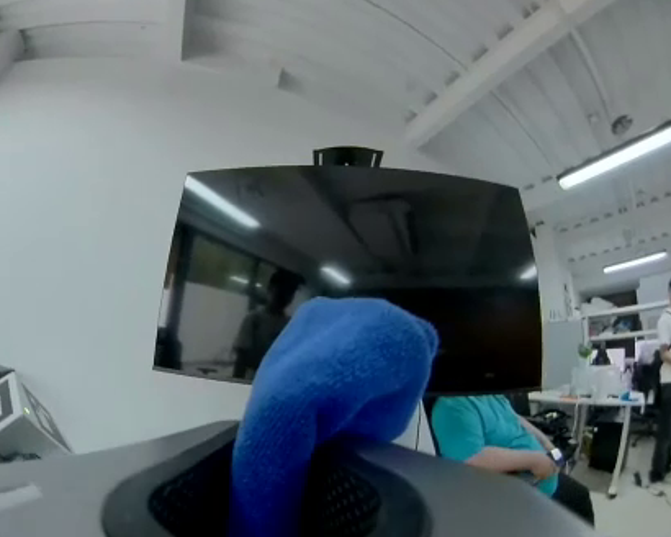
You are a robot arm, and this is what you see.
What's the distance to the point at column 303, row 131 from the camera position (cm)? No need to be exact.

155 cm.

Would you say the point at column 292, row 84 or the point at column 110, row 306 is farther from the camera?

The point at column 292, row 84.

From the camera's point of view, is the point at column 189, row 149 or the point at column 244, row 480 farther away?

The point at column 189, row 149.

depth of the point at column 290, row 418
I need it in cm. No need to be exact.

7 cm.

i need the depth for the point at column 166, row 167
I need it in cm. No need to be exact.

106 cm.

